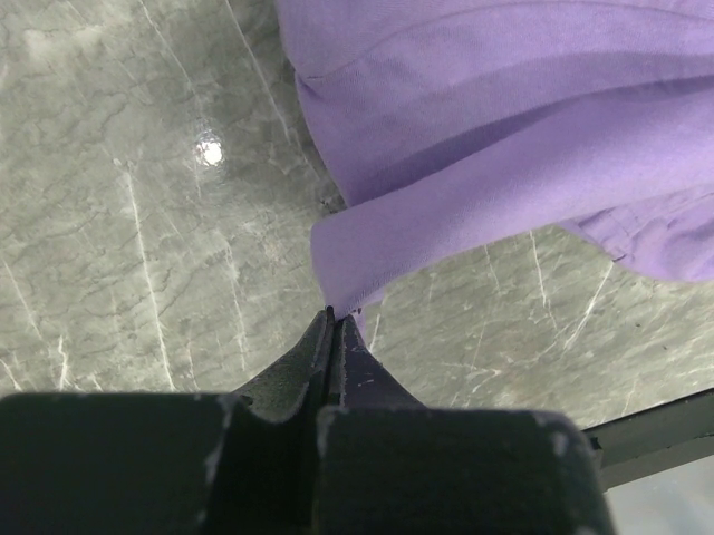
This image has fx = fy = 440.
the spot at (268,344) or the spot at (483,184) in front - The spot at (483,184).
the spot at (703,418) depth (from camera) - 36.7 cm.
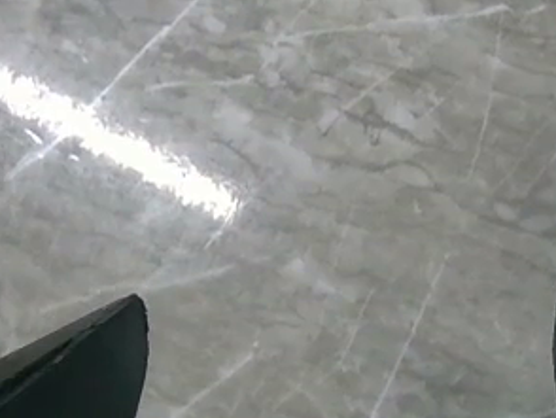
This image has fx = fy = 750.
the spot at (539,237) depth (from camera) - 29.3 cm.
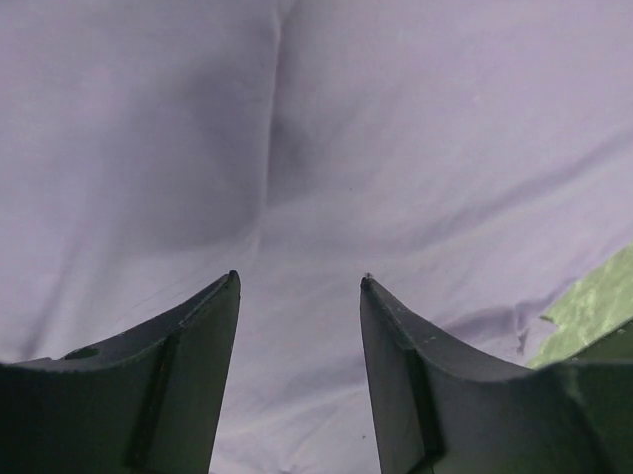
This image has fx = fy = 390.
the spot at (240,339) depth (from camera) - 22.7 cm.
